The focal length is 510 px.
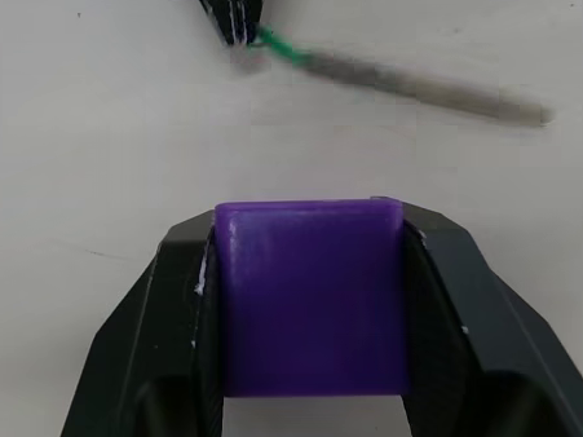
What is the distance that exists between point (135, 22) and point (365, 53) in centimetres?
5.4

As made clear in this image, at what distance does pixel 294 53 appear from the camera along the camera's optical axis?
0.114 metres

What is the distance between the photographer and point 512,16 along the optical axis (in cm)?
11.9

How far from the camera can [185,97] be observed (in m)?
0.110

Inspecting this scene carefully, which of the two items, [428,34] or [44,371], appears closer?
[44,371]

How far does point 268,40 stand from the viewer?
0.113 metres

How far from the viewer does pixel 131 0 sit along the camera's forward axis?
4.51 inches

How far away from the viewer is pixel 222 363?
3.03 inches

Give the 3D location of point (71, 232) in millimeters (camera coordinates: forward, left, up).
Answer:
(102, 45, -3)

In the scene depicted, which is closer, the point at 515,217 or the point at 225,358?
the point at 225,358

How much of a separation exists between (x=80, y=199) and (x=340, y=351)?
6.2cm

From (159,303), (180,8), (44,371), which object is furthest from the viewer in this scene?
(180,8)

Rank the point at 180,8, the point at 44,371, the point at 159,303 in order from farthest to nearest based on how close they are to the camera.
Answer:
1. the point at 180,8
2. the point at 44,371
3. the point at 159,303

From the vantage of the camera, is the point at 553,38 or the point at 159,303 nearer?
the point at 159,303

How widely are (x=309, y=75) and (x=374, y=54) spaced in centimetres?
1.6

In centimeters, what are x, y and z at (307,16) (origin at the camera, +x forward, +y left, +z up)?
(11.6, -0.4, 4.7)

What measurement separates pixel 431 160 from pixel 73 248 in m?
0.077

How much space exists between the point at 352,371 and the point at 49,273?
6.3 centimetres

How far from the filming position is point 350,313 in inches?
3.10

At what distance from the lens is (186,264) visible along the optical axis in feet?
0.236

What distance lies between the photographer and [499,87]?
114 millimetres

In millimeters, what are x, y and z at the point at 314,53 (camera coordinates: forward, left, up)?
(114, -5, 38)

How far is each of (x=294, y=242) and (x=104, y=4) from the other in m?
0.079
